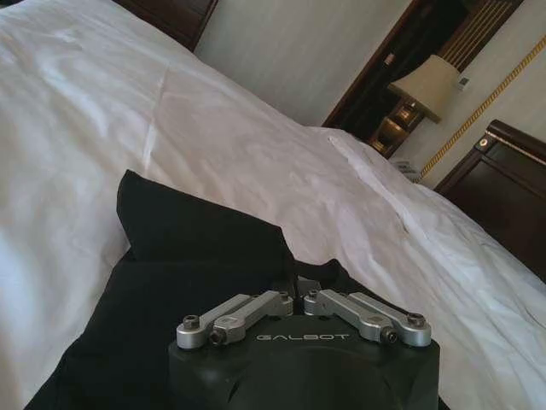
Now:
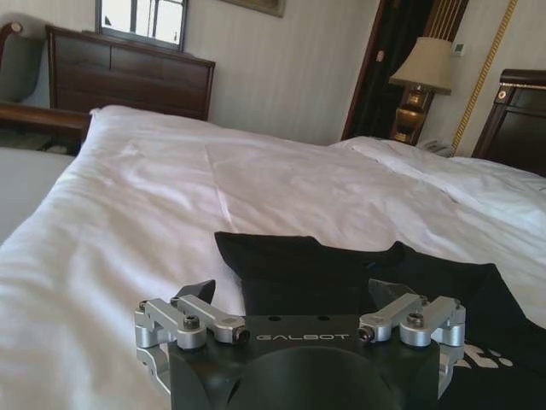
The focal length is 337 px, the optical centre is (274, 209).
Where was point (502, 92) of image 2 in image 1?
[484, 140]
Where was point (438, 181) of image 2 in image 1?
[398, 203]
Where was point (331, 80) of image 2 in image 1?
[334, 63]
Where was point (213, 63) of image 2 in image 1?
out of view
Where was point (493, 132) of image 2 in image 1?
[461, 175]
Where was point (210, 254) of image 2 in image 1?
[90, 202]
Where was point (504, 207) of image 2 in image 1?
[449, 252]
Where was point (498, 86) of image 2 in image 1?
[483, 133]
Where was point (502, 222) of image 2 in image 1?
[441, 267]
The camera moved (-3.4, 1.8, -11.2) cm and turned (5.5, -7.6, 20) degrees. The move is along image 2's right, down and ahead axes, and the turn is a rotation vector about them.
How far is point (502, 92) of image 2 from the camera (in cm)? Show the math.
Same point in image 1: (484, 140)
Lens distortion: small
Without the rotation = (484, 140) rotated by (-5.5, 7.6, -20) degrees = (510, 88)
Shift in x = 510 - 502 = 8 px, too small to triangulate
Depth by eye ≈ 197.3 cm
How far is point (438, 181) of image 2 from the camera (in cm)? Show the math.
Same point in image 1: (398, 203)
Lens distortion: small
Without the rotation = (398, 203) rotated by (-5.5, 7.6, -20) degrees = (446, 183)
Shift in x = 446 - 438 = 8 px, too small to triangulate
Depth by eye ≈ 117.4 cm
